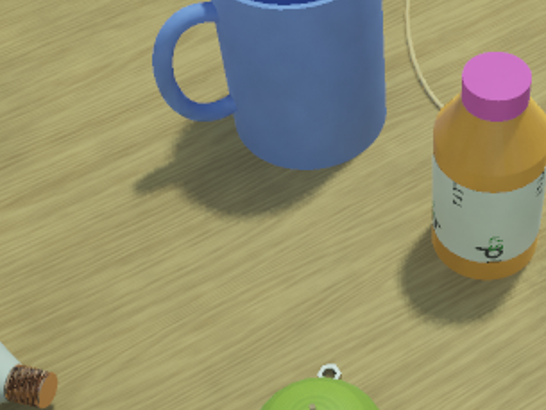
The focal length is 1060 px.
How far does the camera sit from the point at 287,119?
547 millimetres

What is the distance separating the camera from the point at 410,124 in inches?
23.20

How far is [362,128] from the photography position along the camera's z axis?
566 mm

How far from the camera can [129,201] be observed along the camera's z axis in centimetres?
57.6

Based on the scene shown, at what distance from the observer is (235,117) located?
58.5cm
